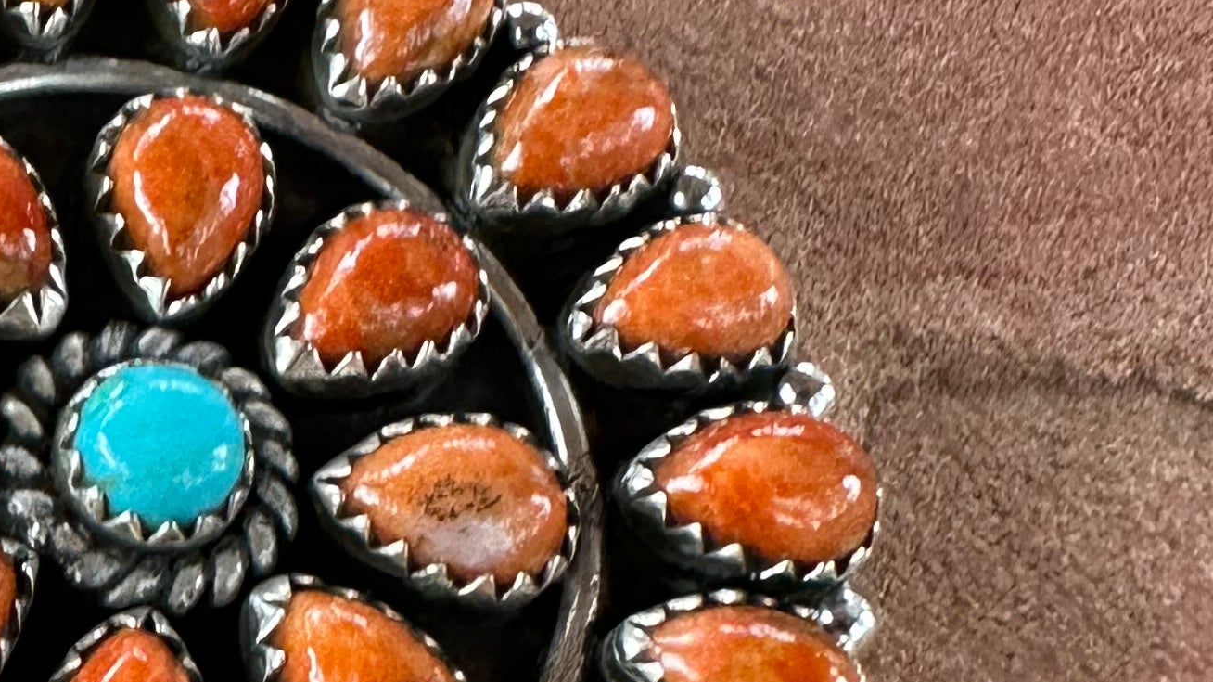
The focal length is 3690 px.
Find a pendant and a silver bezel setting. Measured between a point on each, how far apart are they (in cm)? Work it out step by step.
Pendant: pixel (132, 490), depth: about 12.0 cm
Silver bezel setting: pixel (86, 512), depth: about 12.2 cm
Gap across the image: about 0.2 cm
Depth gap = 12.2 - 12.0 = 0.2 cm
Straight-line distance = sqrt(gap across the image^2 + depth gap^2) = sqrt(0.2^2 + 0.2^2) = 0.3 cm
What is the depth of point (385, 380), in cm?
12.6
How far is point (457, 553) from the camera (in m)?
0.12
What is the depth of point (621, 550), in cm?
12.8
